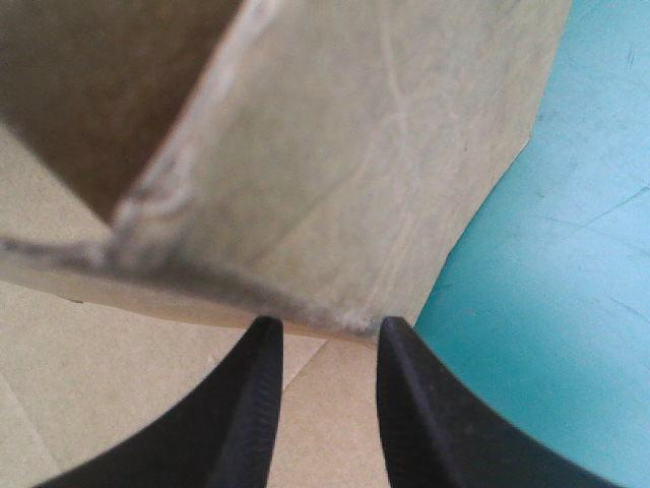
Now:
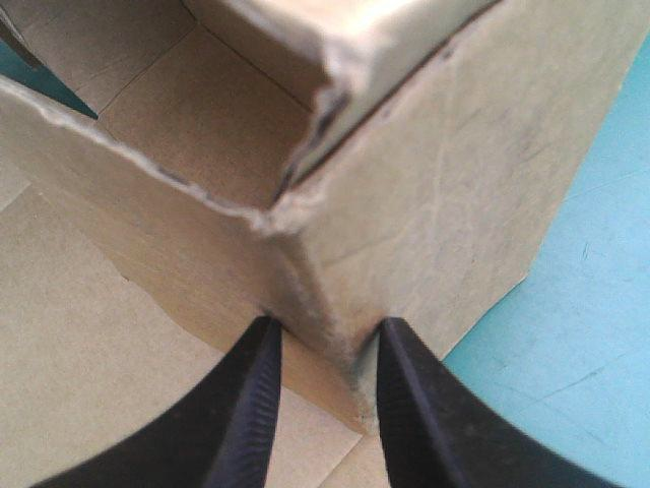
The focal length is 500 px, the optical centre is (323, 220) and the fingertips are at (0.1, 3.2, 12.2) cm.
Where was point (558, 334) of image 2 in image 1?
[602, 154]
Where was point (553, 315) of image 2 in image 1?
[594, 134]
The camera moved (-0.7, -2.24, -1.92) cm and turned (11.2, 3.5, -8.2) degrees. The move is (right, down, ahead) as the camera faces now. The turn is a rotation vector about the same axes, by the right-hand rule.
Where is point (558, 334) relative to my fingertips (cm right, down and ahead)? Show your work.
Same point in image 1: (602, 154)
Lens distortion: small
Without the rotation = (602, 154) rotated by (-11.2, -3.5, 8.2) degrees = (563, 289)
Parallax in y = 289 − 334 = -45 px
Pixels from centre = 289 − 220 = 69 px
Depth = (focal length × move down − pixels from centre × move ahead) / parallax = (500 × (-2.24) − 69 × (-1.92)) / (-45) = (-1120 − (-132.48)) / (-45) = -987.52 / (-45) = 21.9 cm
Right of the camera = (x − centre x) × depth / focal length = (558 − 323) × 21.9 / 500 = 10.3 cm
Down from the camera = (y − centre y) × depth / focal length = (334 − 220) × 21.9 / 500 = 5.0 cm
Offset = (right, down, depth) − fingertips = (10.3, 5.0, 21.9) − (0.1, 3.2, 12.2) = (10.2, 1.8, 9.7) cm
Is that point where the fingertips would close? no
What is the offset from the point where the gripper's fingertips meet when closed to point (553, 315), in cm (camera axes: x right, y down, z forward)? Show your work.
Same point in image 1: (594, 134)
Lens distortion: small
Without the rotation = (594, 134) rotated by (-11.2, -3.5, 8.2) degrees = (556, 269)
Parallax in y = 269 − 315 = -46 px
Pixels from centre = 269 − 220 = 49 px
Depth = (focal length × move down − pixels from centre × move ahead) / parallax = (500 × (-2.24) − 49 × (-1.92)) / (-46) = (-1120 − (-94.08)) / (-46) = -1025.92 / (-46) = 22.3 cm
Right of the camera ≈ 10.1 cm
Down from the camera ≈ 4.2 cm
Offset = (right, down, depth) − fingertips = (10.1, 4.2, 22.3) − (0.1, 3.2, 12.2) = (10.0, 1.0, 10.1) cm
Is that point where the fingertips would close? no
